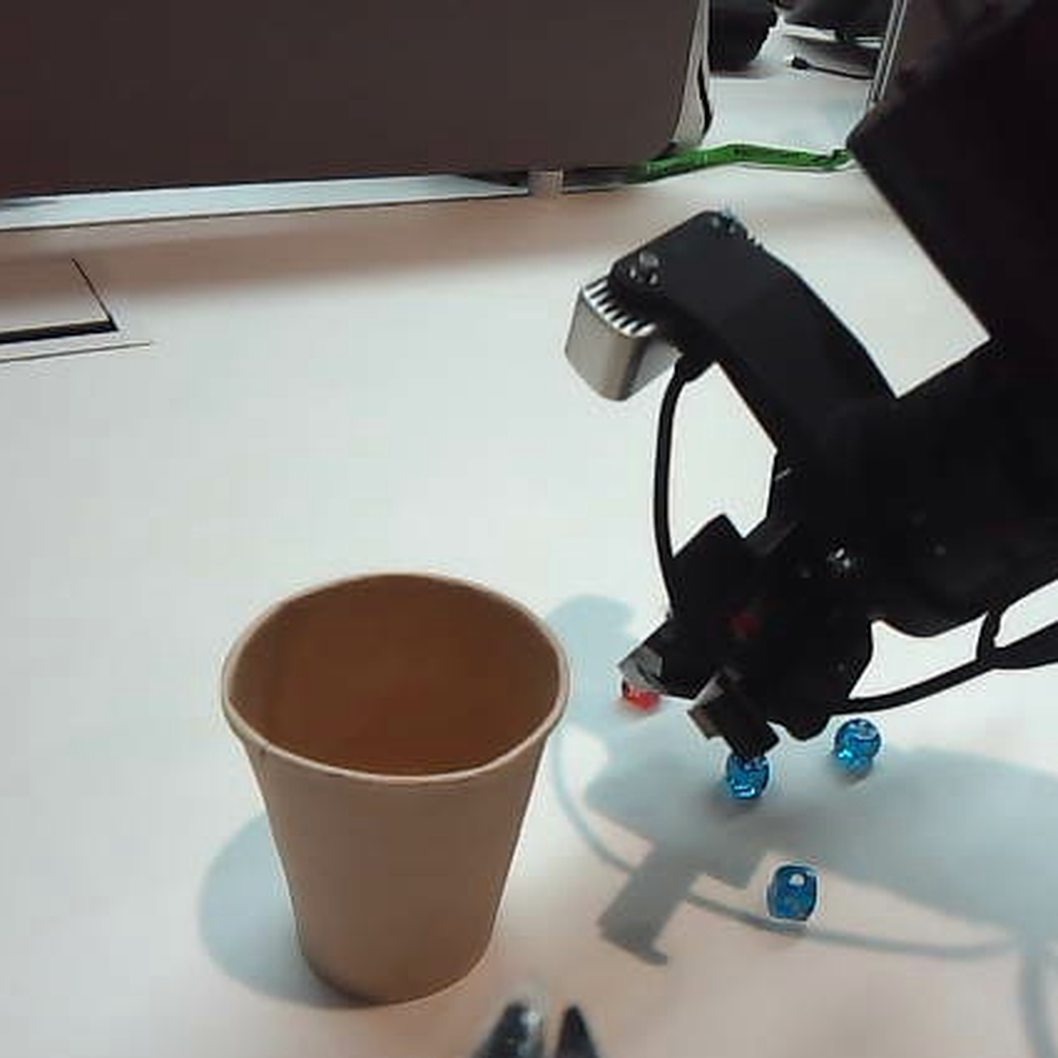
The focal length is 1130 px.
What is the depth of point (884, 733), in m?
0.405
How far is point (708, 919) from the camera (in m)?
0.330
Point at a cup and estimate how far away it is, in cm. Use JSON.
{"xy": [397, 698], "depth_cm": 30.3}
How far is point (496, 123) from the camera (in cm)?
73.9
